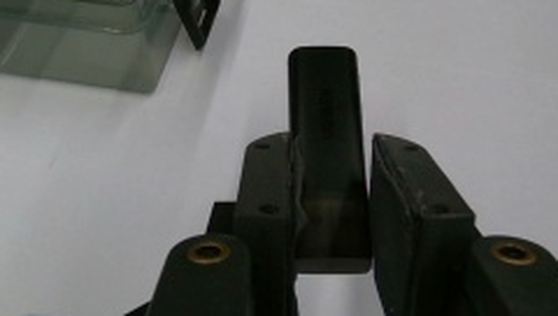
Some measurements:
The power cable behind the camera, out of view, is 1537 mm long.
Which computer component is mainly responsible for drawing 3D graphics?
The graphics processor (GPU)

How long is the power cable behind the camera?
The power cable is 1537 mm long.

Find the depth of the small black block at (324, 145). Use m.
0.104m.

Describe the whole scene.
A dark gripper with two fingers reaches in from the bottom of the photo, with a black, rounded rectangular object between its fingers. The surface beneath is pale and mostly bare. At the top left, part of a see-through container and a black angular piece are visible.

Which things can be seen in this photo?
A dark two-fingered gripper, a black rectangular object with rounded corners, part of a clear container and part of a black angular object are in view on a pale surface.

